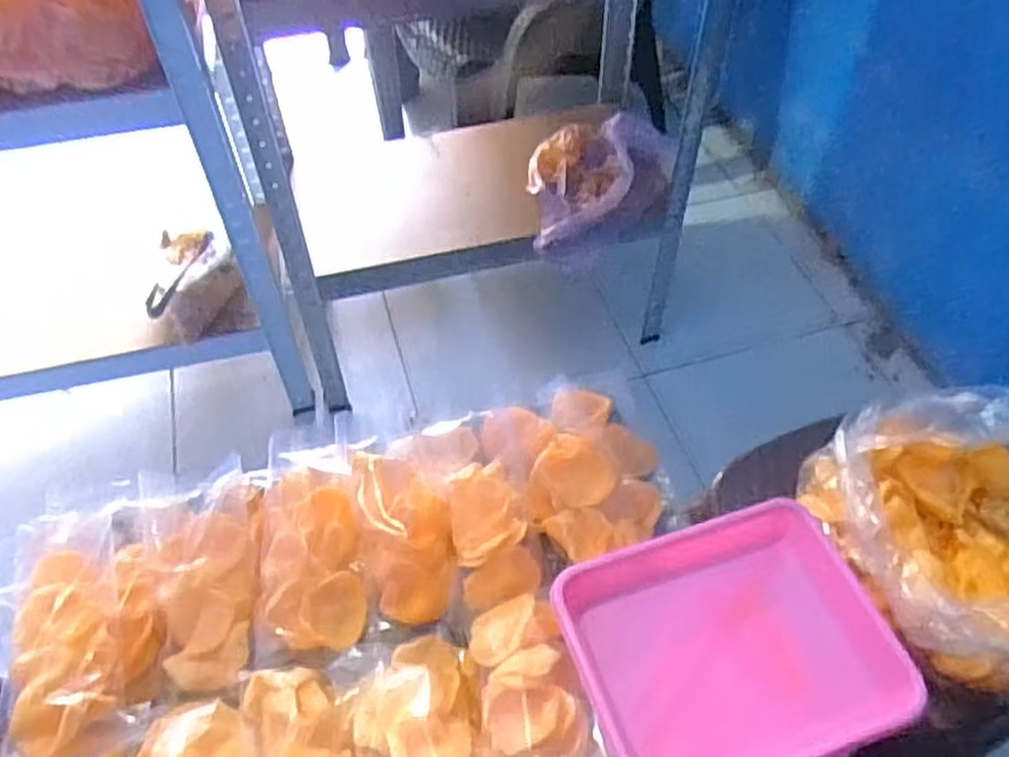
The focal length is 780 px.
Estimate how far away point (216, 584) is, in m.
0.60
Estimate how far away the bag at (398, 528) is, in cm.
63.0
